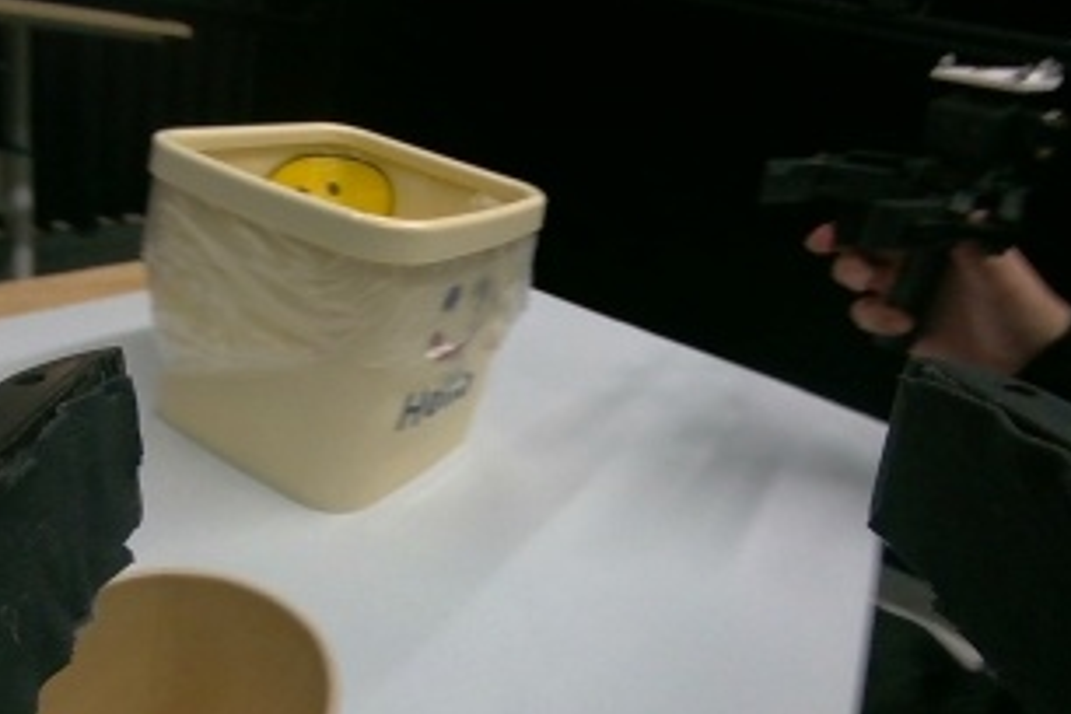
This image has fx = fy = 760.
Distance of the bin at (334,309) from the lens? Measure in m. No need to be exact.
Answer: 0.32
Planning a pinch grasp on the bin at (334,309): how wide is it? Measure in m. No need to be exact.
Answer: 0.18
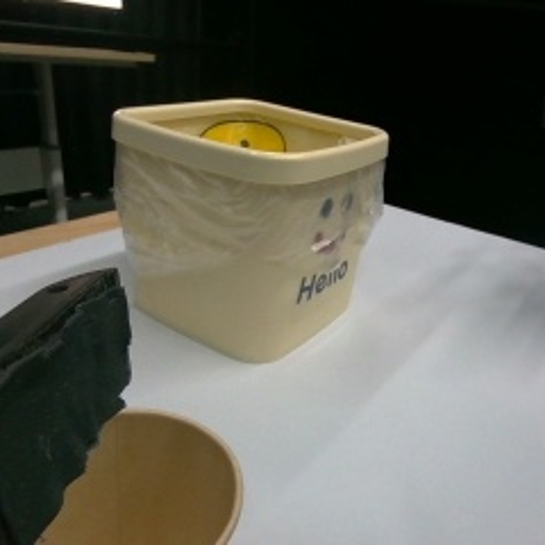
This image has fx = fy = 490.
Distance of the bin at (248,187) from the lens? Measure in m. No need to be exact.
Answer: 0.28
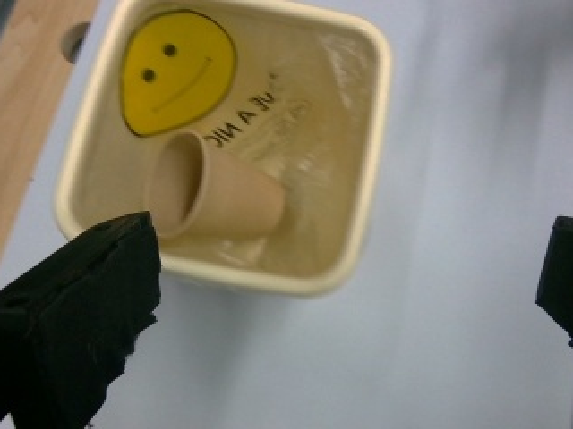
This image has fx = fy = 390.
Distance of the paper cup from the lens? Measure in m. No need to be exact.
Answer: 0.24
